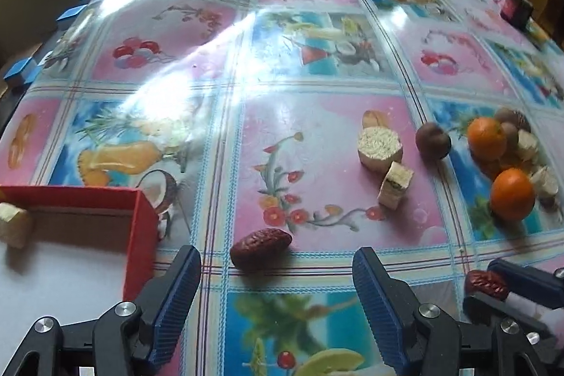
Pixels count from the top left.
> Using depth, how far is the brown fruit near 259,248 from the red box near 78,278? Roughly is fine. Use a full sentence.
Taking depth into account, the brown fruit near 259,248 and the red box near 78,278 are 107 mm apart.
> Estimate how far from the lens the brown fruit near 259,248 is. Roughly is fine. Use a full sentence.
The camera sees the brown fruit near 259,248 at a depth of 143 mm.
> How far from the camera would you say the red box near 78,278 is? Roughly is fine. Use a full sentence.
In camera coordinates, the red box near 78,278 has a depth of 135 mm.
> Work out how long the brown fruit near 259,248 is. Roughly is fine. Use a full sentence.
Taking its longest dimension, the brown fruit near 259,248 measures about 31 mm.
